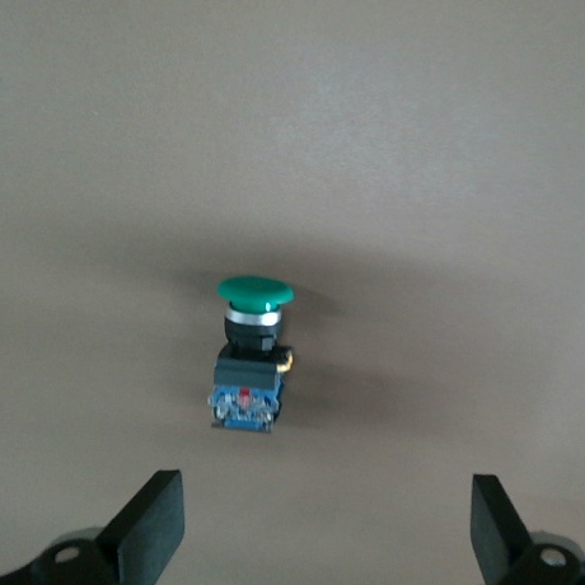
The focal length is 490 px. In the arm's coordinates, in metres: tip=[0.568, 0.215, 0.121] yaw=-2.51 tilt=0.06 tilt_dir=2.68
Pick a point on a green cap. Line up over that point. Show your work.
Green cap: pixel (249, 293)
Going straight down, the gripper lands at: (337, 374)
Gap right in the picture ~ -0.042 m
Gap up in the picture ~ 0.052 m
Picture right, in the arm's axes = (cos(yaw), sin(yaw)) = (cos(-2.51), sin(-2.51)) = (-0.807, -0.590)
Picture up, in the arm's axes = (-sin(yaw), cos(yaw)) = (0.590, -0.807)
Move = gap right * picture right + gap up * picture up = -0.042 * (-0.807, -0.590) + 0.052 * (0.590, -0.807) = (0.065, -0.017) m
Goal = tip + move = (0.568, 0.215) + (0.065, -0.017) = (0.633, 0.198) m
Distance to move = sqrt(0.065**2 + (-0.017)**2) = 0.067 m
Lined up before moving (within 0.02 m)? 0.067 >= 0.02, so no
